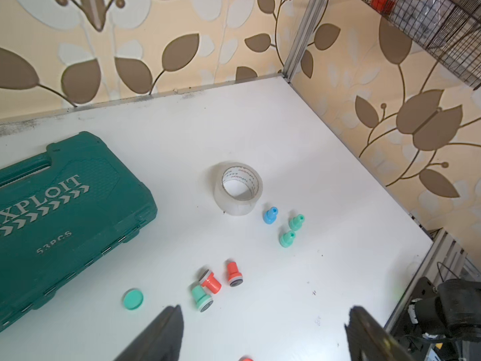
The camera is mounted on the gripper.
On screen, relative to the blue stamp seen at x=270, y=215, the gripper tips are lower.
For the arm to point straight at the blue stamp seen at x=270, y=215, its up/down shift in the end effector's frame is 164 mm down.
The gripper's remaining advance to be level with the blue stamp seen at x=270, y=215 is 332 mm.
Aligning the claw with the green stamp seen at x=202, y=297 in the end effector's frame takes 100 mm left and 212 mm down.
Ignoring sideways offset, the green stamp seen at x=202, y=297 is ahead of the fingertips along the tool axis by 182 mm.
